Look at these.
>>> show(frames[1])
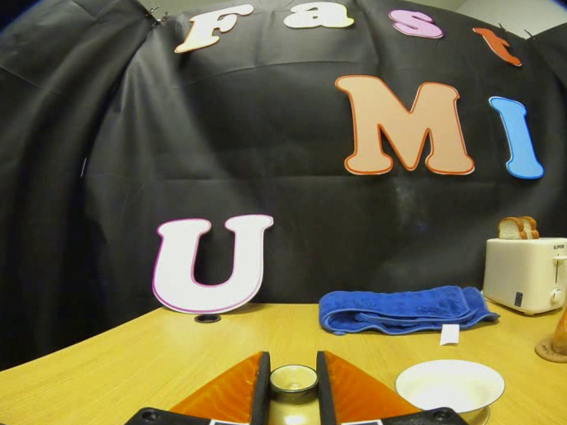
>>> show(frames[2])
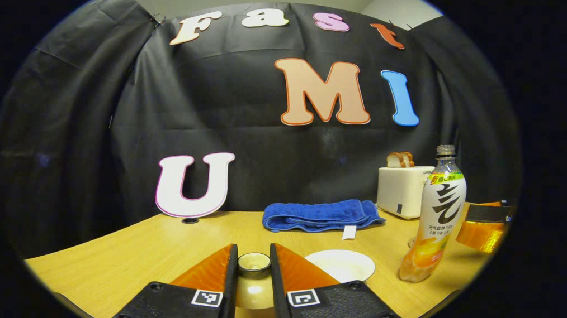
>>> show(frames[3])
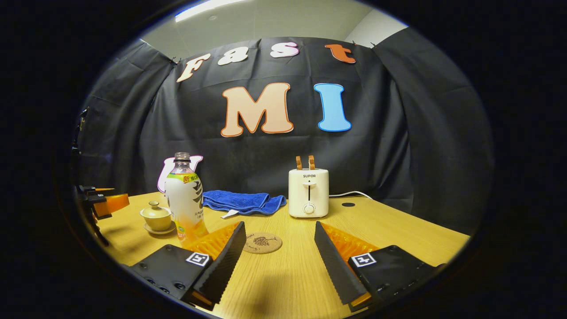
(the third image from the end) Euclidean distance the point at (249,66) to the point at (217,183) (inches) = 16.3
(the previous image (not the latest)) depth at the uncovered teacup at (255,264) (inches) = 4.4
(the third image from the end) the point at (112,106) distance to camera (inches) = 23.5
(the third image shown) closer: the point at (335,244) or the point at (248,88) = point at (335,244)
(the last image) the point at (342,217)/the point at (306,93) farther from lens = point at (306,93)
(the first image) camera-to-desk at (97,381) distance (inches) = 6.7
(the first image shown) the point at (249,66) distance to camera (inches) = 26.4
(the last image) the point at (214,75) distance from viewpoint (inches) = 26.2
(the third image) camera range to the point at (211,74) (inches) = 26.1
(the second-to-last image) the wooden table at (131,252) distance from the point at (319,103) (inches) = 28.3
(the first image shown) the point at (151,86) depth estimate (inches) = 26.5
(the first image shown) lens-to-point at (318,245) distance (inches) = 23.9
